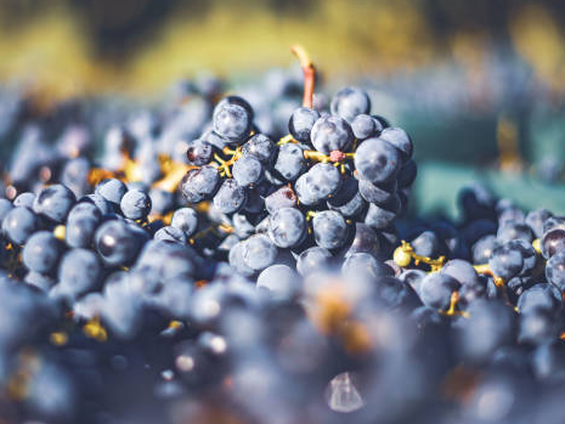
The width across the grape stem at column 306, row 74 works out to 0.4 cm.
Of the dark blue grape at column 119, row 242 and the grape stem at column 306, row 74, the camera is closer to the dark blue grape.
The segment joining the dark blue grape at column 119, row 242 and the grape stem at column 306, row 74 has a length of 8.1 cm.
The dark blue grape at column 119, row 242 measures 1.4 cm across.
